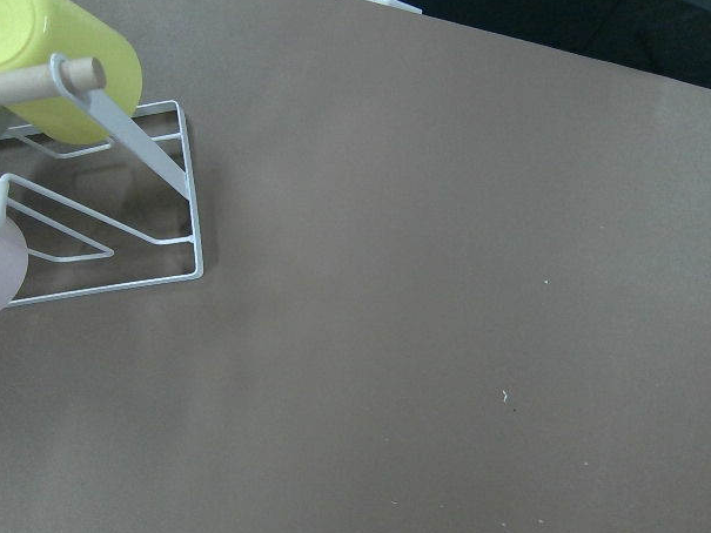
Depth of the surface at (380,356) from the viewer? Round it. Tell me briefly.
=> 38 cm from the camera.
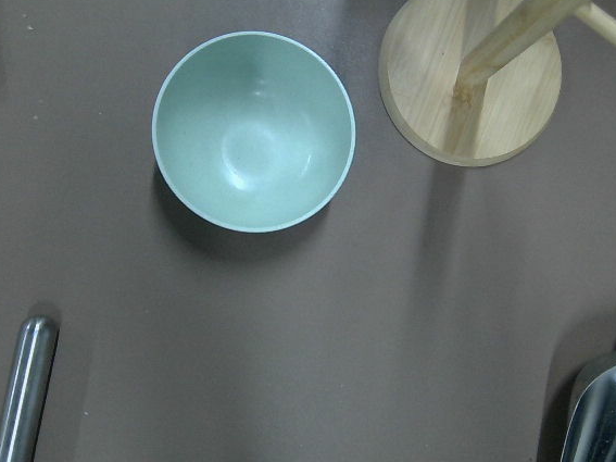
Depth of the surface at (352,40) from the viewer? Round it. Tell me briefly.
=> 40 cm from the camera.
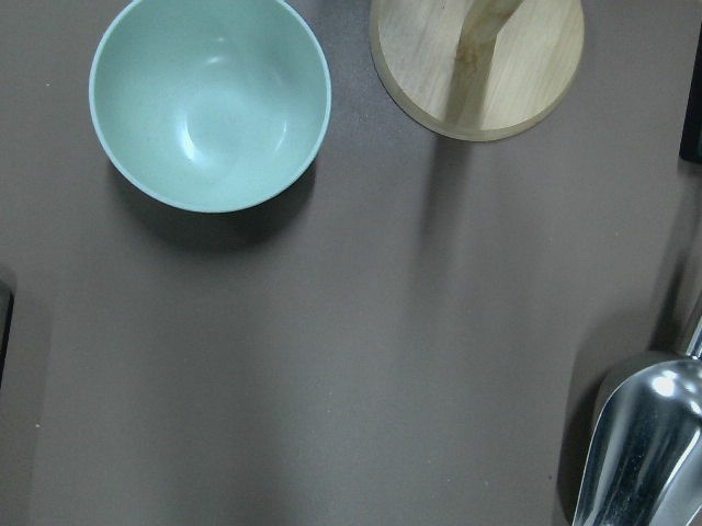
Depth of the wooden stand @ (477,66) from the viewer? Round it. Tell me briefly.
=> 34 cm from the camera.
